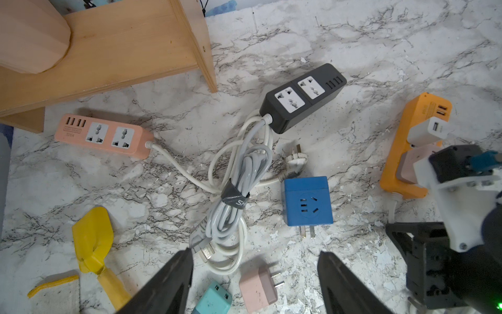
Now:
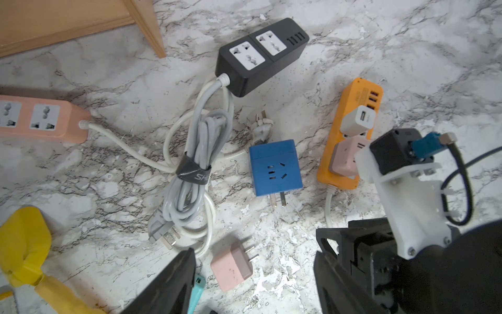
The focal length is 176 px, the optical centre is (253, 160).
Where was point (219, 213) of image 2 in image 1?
[249, 235]
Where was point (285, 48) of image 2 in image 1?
[323, 91]
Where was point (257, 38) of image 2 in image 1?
[299, 83]
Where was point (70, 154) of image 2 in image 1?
[135, 167]
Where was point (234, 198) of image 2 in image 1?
[265, 223]
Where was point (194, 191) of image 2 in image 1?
[233, 214]
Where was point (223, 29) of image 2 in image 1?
[267, 70]
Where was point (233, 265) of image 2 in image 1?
[259, 288]
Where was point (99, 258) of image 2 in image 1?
[145, 259]
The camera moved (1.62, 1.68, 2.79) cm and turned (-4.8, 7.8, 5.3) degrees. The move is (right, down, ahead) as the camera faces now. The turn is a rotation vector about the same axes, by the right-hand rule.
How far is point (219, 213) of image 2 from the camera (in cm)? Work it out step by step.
In image 1: (249, 235)
Lens distortion: small
Corrected for the turn = (249, 235) rotated by (4.8, -7.8, -5.3) degrees = (232, 220)
Shift in x = 232 - 219 = 13 px
Pixels from centre = 232 - 253 = -21 px
Depth = (focal length · move right - pixels from centre · move ahead) / shift = (176 · 1.62 - (-21) · 2.79) / 13 = (285.12 - (-58.59)) / 13 = 343.71 / 13 = 26.4 cm
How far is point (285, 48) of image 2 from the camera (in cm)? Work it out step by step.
In image 1: (323, 91)
Lens distortion: small, but non-square pixels can throw off triangulation
Depth ≈ 24.5 cm
